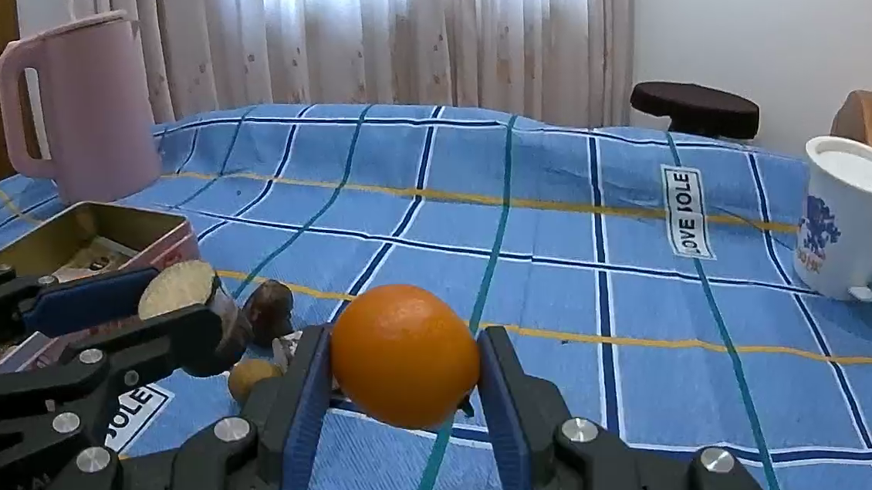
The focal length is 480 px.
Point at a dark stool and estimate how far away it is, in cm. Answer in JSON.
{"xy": [705, 111], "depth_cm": 161.2}
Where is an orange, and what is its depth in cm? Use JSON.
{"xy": [405, 359], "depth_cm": 10.5}
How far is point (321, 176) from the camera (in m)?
0.465
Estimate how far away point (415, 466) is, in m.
0.178
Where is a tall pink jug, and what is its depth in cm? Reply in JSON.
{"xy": [88, 62], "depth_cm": 42.0}
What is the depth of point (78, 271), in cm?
32.9
